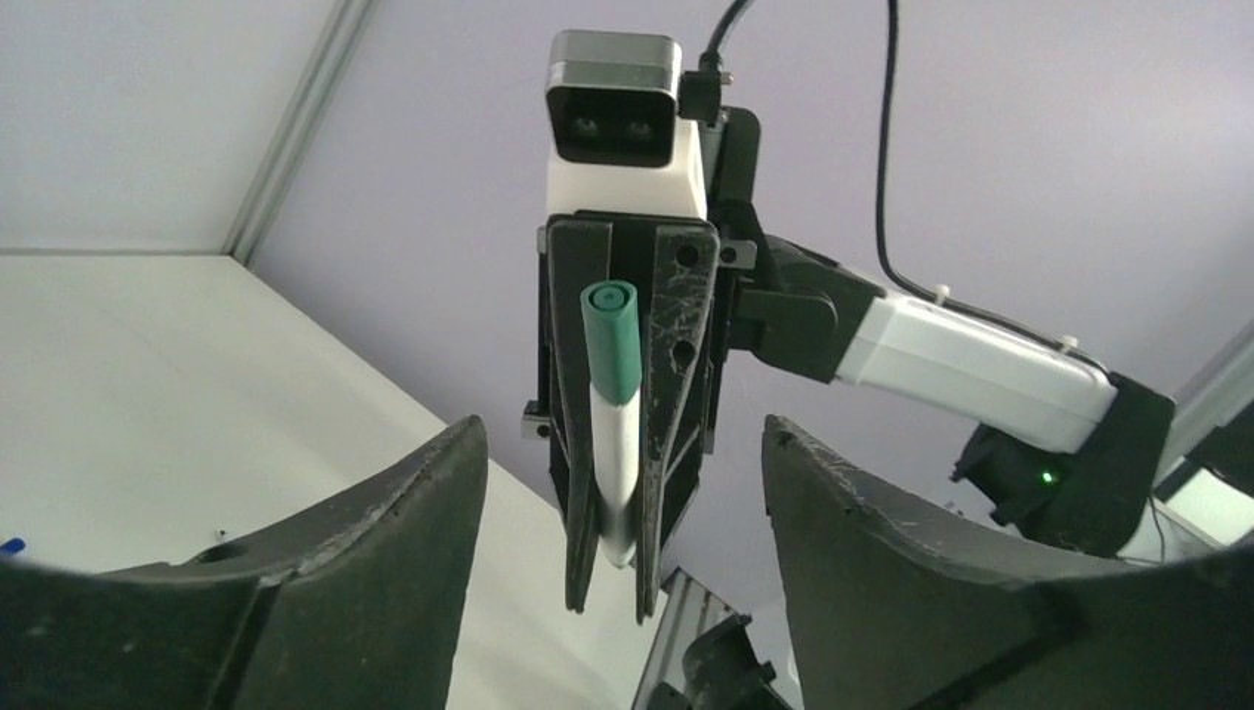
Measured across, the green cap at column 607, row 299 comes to one centimetre.
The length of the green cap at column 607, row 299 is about three centimetres.
